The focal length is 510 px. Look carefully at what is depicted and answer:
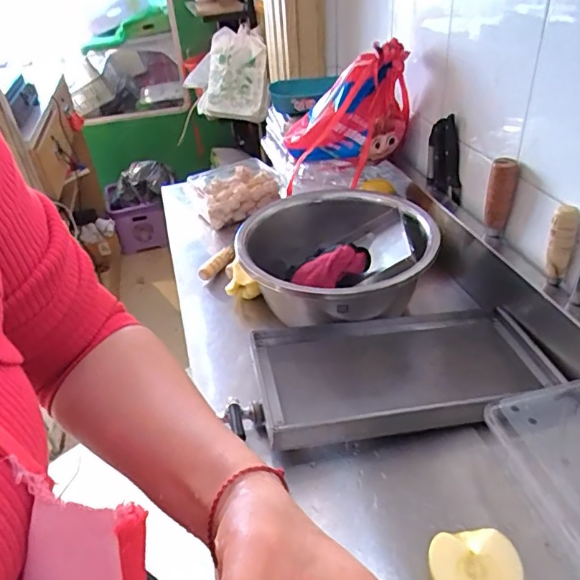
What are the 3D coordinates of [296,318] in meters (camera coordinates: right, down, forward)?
(0.008, 0.038, 0.687)

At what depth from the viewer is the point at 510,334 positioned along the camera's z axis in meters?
0.659

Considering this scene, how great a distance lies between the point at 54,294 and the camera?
29.6cm

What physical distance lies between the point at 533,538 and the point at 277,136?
89.7 centimetres

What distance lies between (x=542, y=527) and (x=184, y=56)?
244.6cm

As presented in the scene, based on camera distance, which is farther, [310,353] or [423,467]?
[310,353]

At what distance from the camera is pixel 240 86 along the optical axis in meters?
2.037

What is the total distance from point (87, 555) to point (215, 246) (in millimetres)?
839

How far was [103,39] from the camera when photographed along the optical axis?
253.9cm

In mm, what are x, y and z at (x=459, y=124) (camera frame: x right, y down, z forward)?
(274, -267, 820)

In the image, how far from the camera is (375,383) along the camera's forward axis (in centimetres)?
59.7

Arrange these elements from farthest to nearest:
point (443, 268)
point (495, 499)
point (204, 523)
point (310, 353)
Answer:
point (443, 268) > point (310, 353) > point (495, 499) > point (204, 523)

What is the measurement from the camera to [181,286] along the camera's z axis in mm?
873

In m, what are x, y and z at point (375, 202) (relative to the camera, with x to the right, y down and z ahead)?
(0.135, -0.138, 0.801)

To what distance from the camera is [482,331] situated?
67.3 centimetres

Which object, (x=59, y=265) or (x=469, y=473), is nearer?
(x=59, y=265)

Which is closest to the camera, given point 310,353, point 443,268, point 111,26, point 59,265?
point 59,265

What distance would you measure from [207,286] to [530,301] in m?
0.485

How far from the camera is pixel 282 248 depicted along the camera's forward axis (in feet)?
2.845

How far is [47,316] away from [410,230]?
57.6cm

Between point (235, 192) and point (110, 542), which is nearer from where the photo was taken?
point (110, 542)

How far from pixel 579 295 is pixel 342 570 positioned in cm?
51.7

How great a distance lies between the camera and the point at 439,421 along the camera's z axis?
1.797ft
